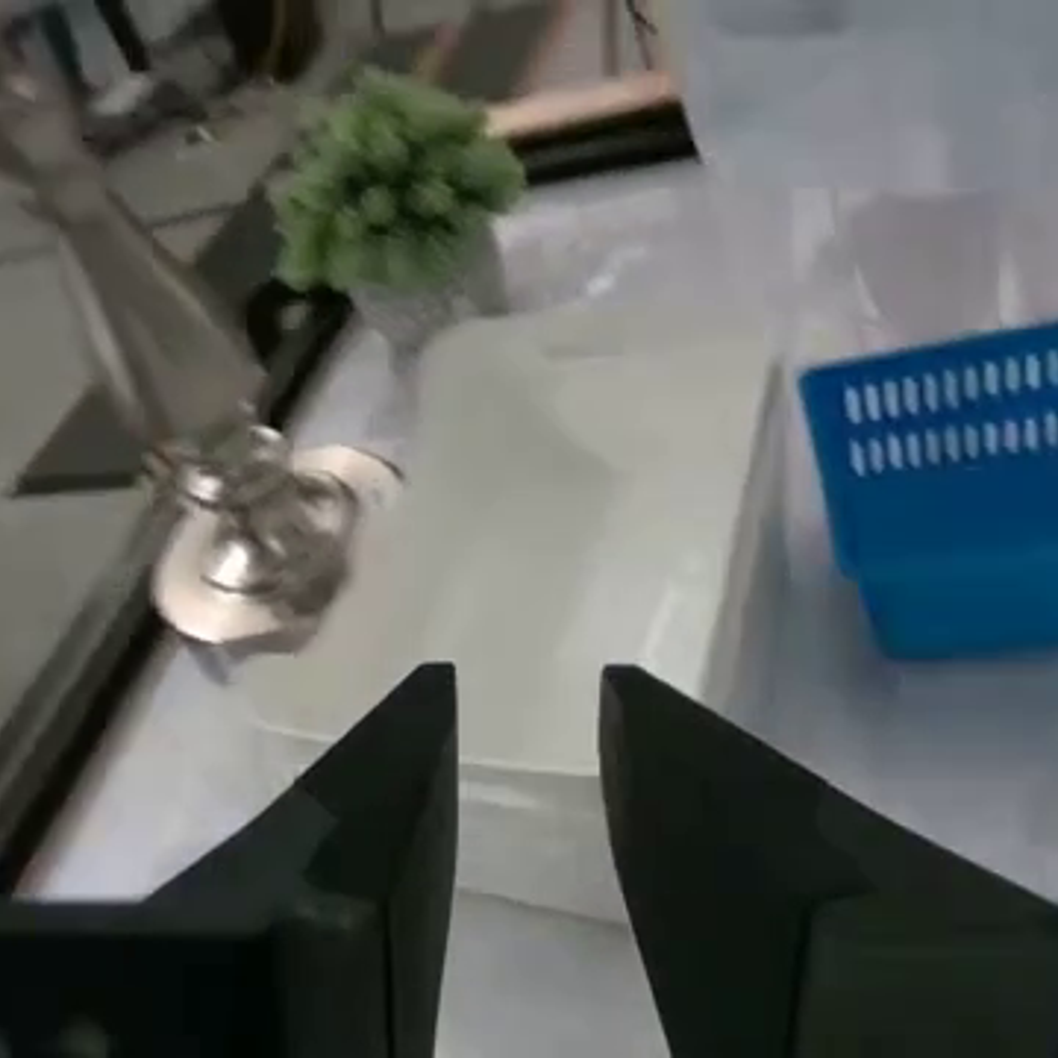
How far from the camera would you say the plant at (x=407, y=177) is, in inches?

20.0 in or so.

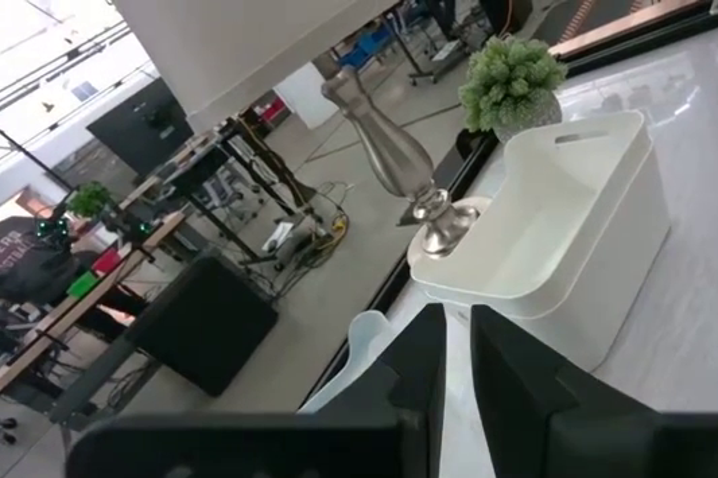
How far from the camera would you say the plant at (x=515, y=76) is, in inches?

21.4 in or so.

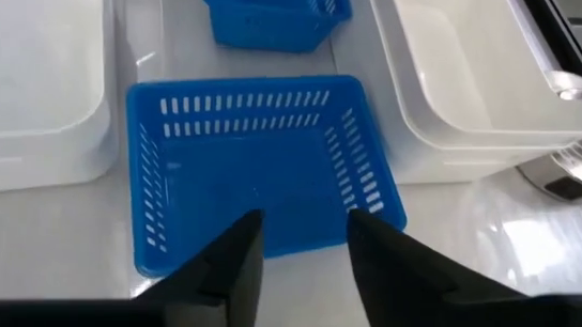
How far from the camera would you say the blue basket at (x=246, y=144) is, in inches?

10.4 in or so.

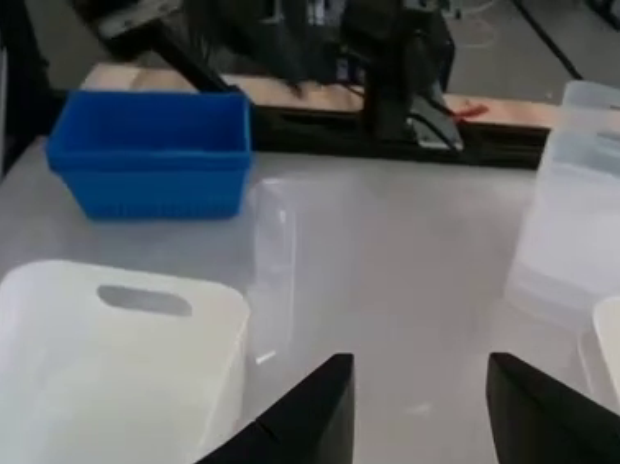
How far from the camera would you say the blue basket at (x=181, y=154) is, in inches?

16.3 in or so.

